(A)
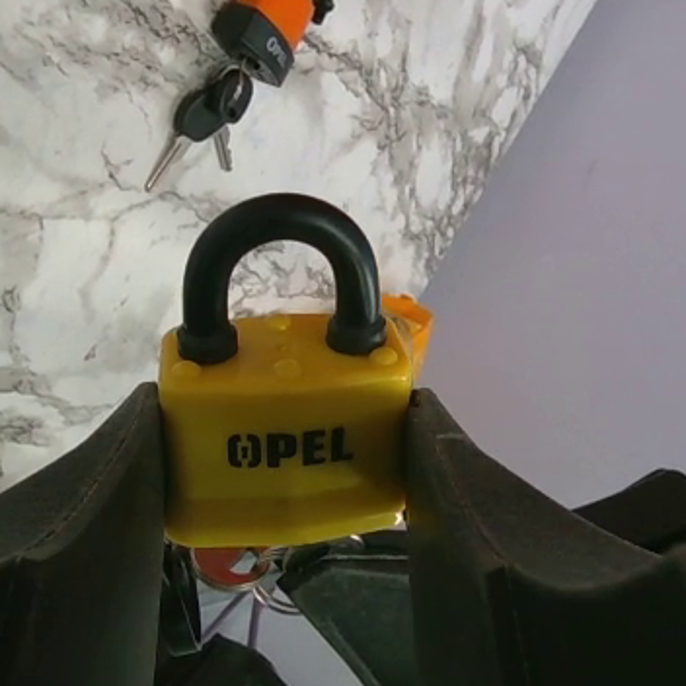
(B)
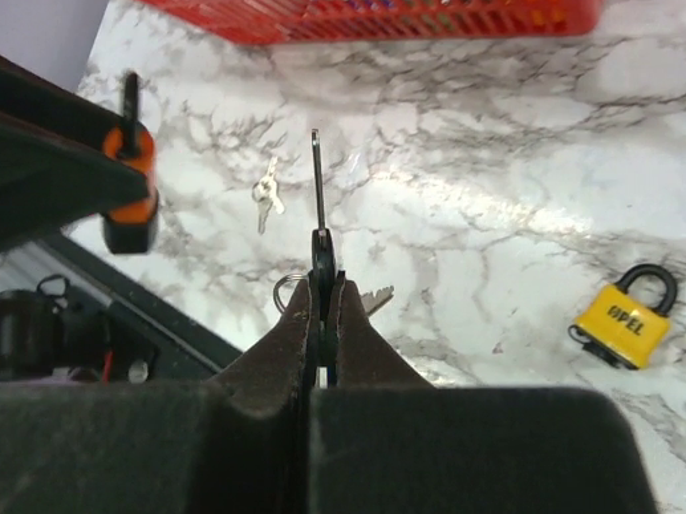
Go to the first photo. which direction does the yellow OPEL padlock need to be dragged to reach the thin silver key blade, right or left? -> left
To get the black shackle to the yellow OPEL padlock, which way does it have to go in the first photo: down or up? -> down
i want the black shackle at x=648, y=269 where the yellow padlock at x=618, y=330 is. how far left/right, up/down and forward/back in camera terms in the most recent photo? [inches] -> 1.0 left, then 1.5 down, then 0.4 back
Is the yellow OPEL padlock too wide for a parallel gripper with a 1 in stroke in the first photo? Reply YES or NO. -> YES
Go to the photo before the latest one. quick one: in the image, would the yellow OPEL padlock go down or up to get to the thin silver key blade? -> up
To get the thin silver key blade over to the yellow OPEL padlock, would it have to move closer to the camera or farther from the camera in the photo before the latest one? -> closer
